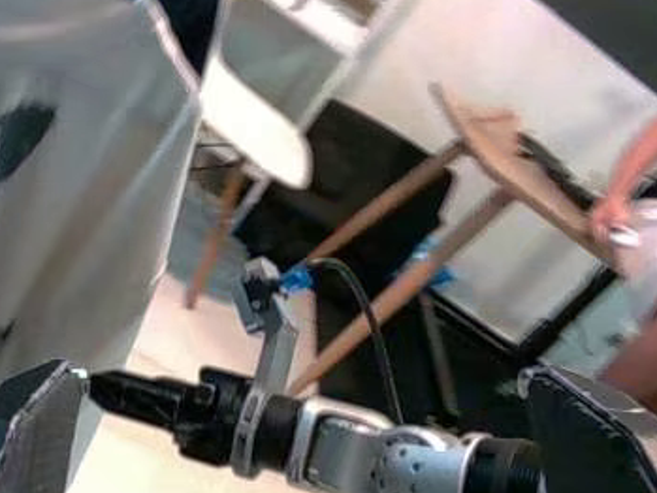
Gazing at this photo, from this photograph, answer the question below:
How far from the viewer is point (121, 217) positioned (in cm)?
47.7

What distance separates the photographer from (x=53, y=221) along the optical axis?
46.0cm

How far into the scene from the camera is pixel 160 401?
44.3cm

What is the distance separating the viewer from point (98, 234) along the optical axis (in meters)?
0.48

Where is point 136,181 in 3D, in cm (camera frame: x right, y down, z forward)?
(-11.9, -4.0, 46.9)

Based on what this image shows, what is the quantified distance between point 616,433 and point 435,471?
329 mm

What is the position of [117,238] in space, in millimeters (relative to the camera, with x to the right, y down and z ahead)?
(-136, -5, 483)

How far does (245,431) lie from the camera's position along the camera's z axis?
0.44 metres

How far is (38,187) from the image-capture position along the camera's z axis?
0.44 meters

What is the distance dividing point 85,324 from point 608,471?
458 mm

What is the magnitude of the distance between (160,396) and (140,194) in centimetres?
12.6

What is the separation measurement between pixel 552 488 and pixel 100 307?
0.44 metres

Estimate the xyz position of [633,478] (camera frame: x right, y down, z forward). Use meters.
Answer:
(0.033, 0.025, 0.084)

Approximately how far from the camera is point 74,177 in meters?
0.45

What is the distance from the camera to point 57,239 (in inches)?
18.42

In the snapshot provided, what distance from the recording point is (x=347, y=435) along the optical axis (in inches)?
16.96
